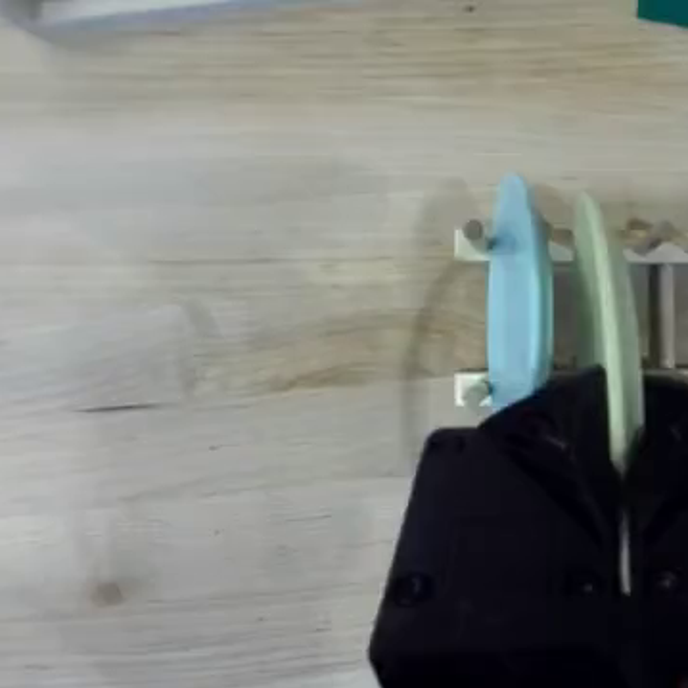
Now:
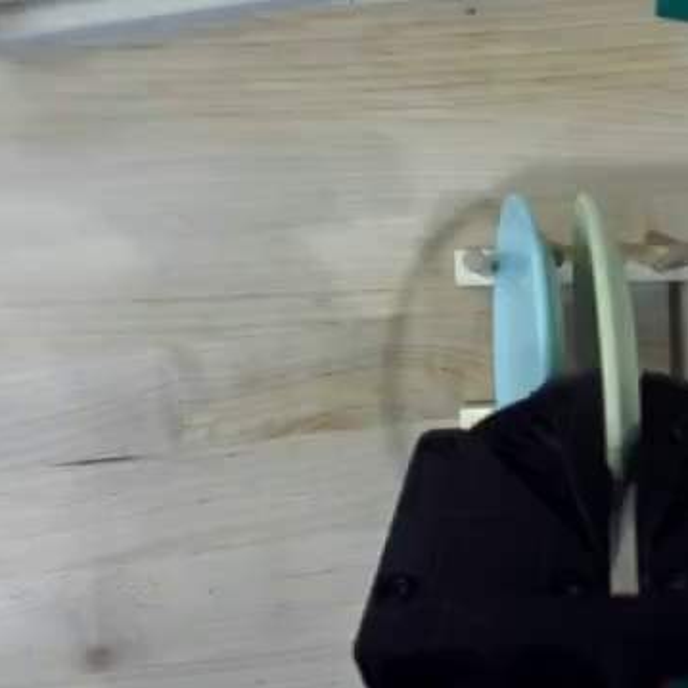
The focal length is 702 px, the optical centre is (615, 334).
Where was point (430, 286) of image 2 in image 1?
[428, 255]
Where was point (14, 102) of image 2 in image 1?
[55, 80]
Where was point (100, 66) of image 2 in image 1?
[134, 50]
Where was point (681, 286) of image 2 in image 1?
[660, 268]
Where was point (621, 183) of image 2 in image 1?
[604, 166]
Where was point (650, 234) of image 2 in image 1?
[632, 221]
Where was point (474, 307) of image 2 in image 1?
[468, 276]
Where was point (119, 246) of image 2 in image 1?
[145, 212]
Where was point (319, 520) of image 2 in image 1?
[319, 468]
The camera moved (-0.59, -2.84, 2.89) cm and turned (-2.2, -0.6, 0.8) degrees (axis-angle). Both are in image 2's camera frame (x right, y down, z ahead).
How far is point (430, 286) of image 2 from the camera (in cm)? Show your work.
Same point in image 1: (428, 255)
Lens distortion: small
With the camera's turn undone = (428, 255) rotated by (2.2, 0.6, -0.8) degrees = (434, 230)
Disparity in y = 230 − 286 = -56 px
Pixels from centre = 230 − 334 = -104 px
Depth = (focal length × move down − pixels from centre × move ahead) / disparity = (702 × (-2.84) − (-104) × 2.89) / (-56) = (-1993.68 − (-300.56)) / (-56) = -1693.12 / (-56) = 30.2 cm
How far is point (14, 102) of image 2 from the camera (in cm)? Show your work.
Same point in image 1: (55, 80)
Lens distortion: small
With the camera's turn undone = (55, 80) rotated by (2.2, 0.6, -0.8) degrees = (55, 59)
Disparity in y = 59 − 102 = -43 px
Pixels from centre = 59 − 334 = -275 px
Depth = (focal length × move down − pixels from centre × move ahead) / disparity = (702 × (-2.84) − (-275) × 2.89) / (-43) = (-1993.68 − (-794.75)) / (-43) = -1198.93 / (-43) = 27.9 cm
